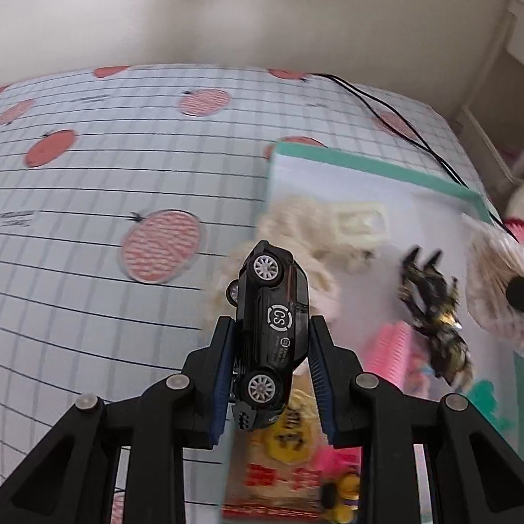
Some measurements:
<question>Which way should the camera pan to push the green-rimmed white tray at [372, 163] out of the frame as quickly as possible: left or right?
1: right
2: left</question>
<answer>2</answer>
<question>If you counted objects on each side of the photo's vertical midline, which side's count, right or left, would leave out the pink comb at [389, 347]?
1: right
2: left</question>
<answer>2</answer>
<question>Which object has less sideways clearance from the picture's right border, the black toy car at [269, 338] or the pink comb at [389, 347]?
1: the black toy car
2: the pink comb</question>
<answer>2</answer>
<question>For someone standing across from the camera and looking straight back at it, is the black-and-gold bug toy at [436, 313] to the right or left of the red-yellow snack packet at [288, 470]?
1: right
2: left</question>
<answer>2</answer>
